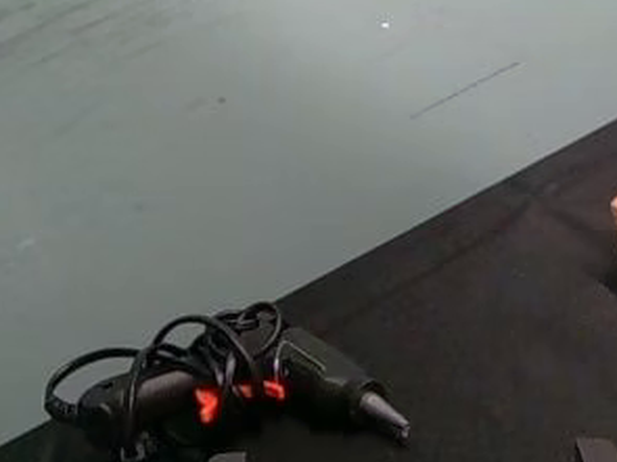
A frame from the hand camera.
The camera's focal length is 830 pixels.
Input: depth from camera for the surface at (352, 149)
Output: Roughly 74.9 centimeters
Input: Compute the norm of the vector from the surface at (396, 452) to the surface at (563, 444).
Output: Roughly 6.7 centimeters
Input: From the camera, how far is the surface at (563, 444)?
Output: Roughly 30.2 centimeters
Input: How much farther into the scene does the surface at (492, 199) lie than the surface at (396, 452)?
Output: Roughly 12.8 centimeters
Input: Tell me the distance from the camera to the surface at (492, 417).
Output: Roughly 32.7 centimeters
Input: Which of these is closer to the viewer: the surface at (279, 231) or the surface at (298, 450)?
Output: The surface at (298, 450)
